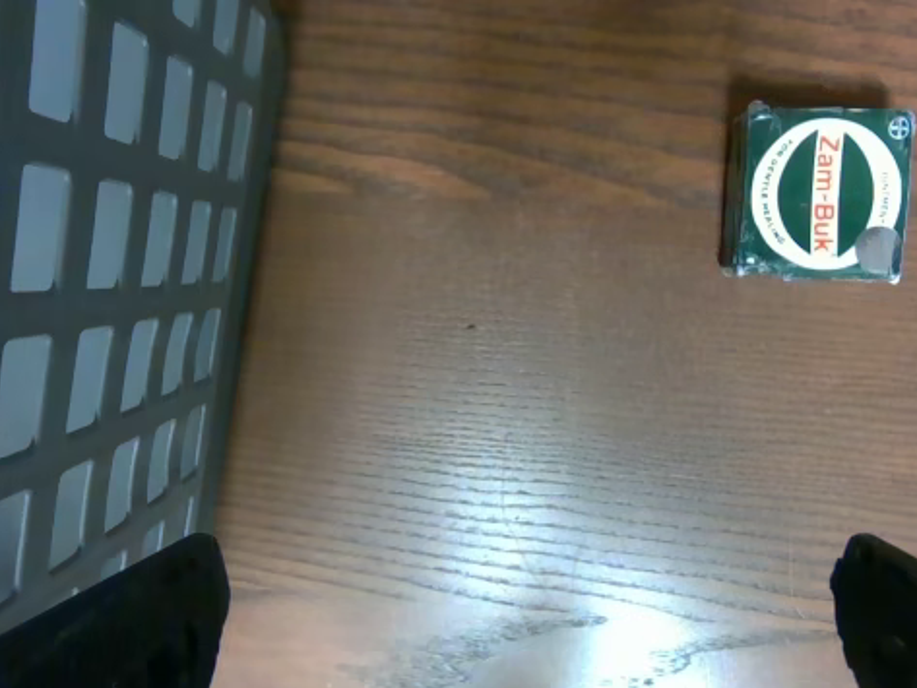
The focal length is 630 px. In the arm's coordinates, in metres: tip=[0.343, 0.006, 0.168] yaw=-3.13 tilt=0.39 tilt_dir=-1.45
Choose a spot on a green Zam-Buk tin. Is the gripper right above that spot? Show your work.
Green Zam-Buk tin: at (821, 194)
Going straight down, the gripper lands at: (540, 400)
Gap right in the picture ≈ 0.104 m
Gap up in the picture ≈ 0.084 m
Picture right, in the arm's axes = (cos(yaw), sin(yaw)) = (cos(-3.13), sin(-3.13)) = (-1.000, -0.012)
Picture up, in the arm's axes = (-sin(yaw), cos(yaw)) = (0.012, -1.000)
Move = gap right × picture right + gap up × picture up = 0.104 × (-1.000, -0.012) + 0.084 × (0.012, -1.000) = (-0.103, -0.085) m
Target = tip + move = (0.343, 0.006) + (-0.103, -0.085) = (0.240, -0.079) m
Length of the move = √((-0.103)² + (-0.085)²) = 0.134 m
Lined up (within 0.02 m)? 0.134 ≥ 0.02, so no
